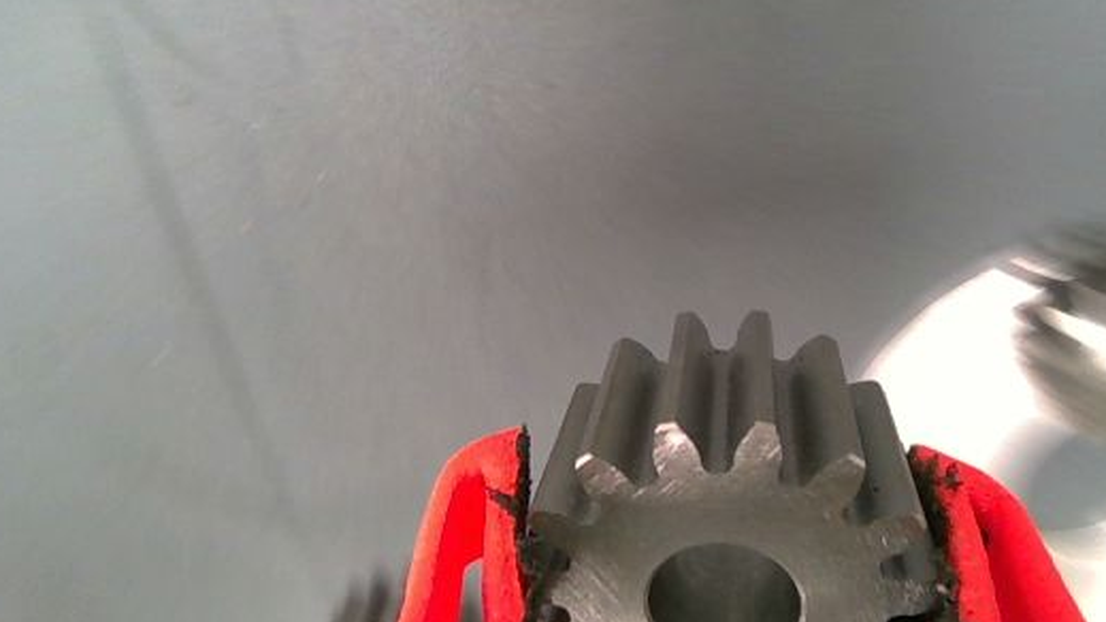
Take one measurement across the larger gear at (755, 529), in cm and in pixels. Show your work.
Actual size ≈ 3.4 cm
Edge pixels: (557, 549), (922, 514)
Apparent size = √((922 − 557)² + (549 − 514)²) = 367 px
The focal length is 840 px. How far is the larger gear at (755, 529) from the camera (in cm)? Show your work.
Depth = focal length × actual size ÷ apparent size = 840 × 3.4 ÷ 367 = 7.8 cm
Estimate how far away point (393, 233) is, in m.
0.205
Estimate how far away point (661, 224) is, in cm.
20.2
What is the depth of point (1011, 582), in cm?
7.2
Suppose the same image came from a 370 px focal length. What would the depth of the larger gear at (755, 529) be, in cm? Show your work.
Depth = focal length × actual size ÷ apparent size = 370 × 3.4 ÷ 367 = 3.4 cm
